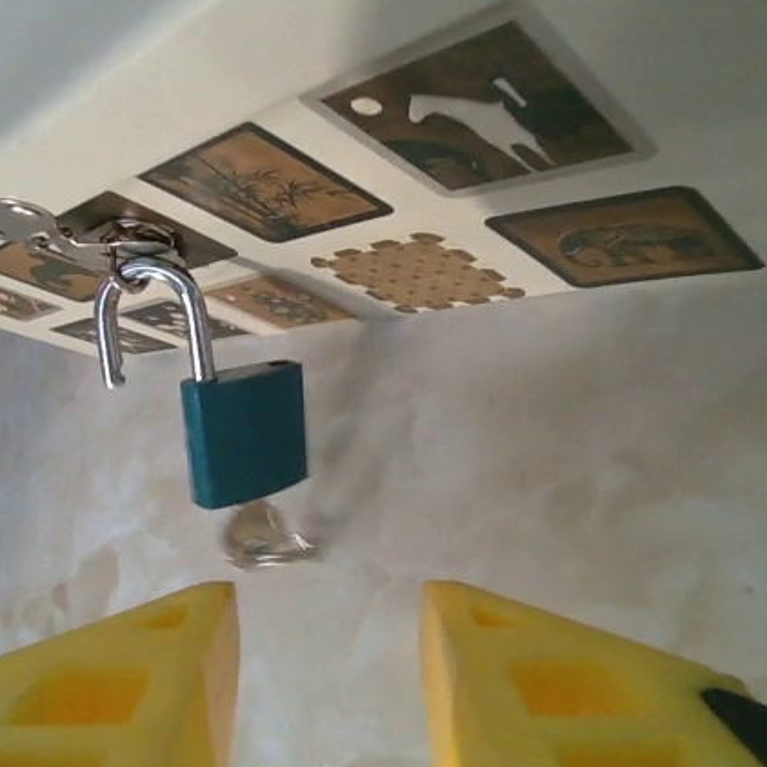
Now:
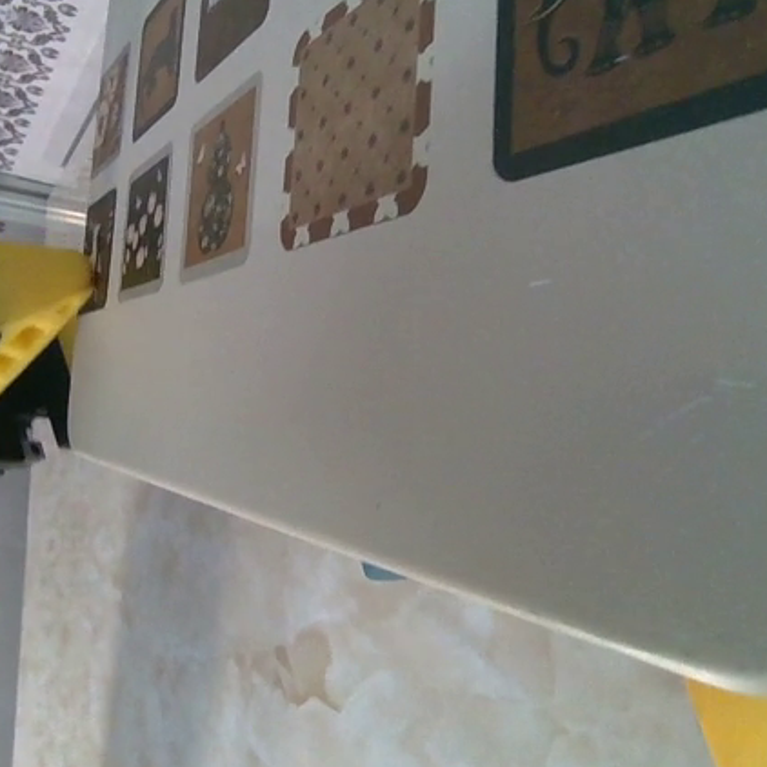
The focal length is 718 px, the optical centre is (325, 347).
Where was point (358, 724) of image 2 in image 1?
hidden
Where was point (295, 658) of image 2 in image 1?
[74, 593]
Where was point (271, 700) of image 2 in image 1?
hidden
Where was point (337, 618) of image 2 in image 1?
[132, 529]
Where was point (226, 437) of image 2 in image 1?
out of view
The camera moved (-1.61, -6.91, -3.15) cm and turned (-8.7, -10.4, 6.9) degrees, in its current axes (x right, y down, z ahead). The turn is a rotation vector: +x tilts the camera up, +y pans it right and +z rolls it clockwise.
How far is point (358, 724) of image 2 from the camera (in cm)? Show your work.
In image 1: hidden, so can't triangulate
Depth by eye: about 22.8 cm
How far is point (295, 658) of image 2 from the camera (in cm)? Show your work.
In image 1: (74, 593)
Lens distortion: small
With the camera's turn undone = (74, 593) rotated by (8.7, 10.4, -6.9) degrees = (242, 487)
Parallax in y = 487 - 658 = -171 px
Pixels from centre = 487 - 347 = 140 px
Depth = (focal length * move down - pixels from centre * move ahead) / parallax = (718 * (-6.91) - 140 * (-3.15)) / (-171) = (-4961.38 - (-441)) / (-171) = -4520.38 / (-171) = 26.4 cm
